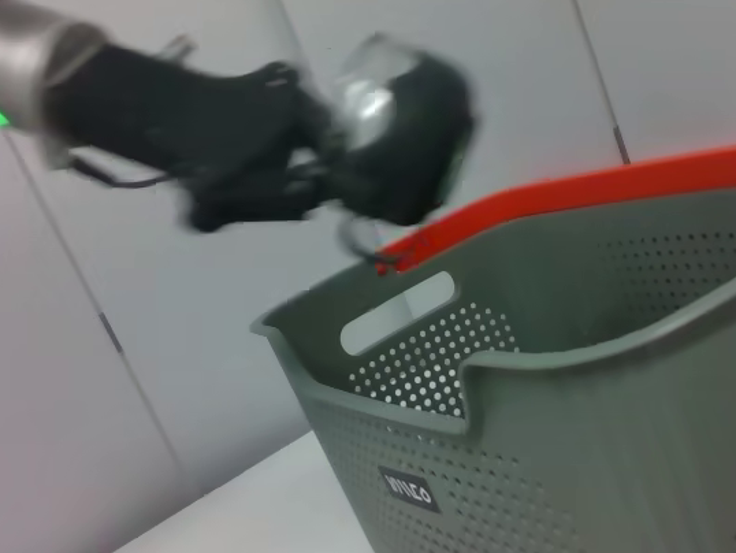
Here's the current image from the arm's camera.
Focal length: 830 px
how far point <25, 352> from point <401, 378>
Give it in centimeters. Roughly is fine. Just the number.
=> 40
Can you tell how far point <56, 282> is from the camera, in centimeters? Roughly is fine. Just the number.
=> 82
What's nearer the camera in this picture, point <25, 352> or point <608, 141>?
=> point <608, 141>
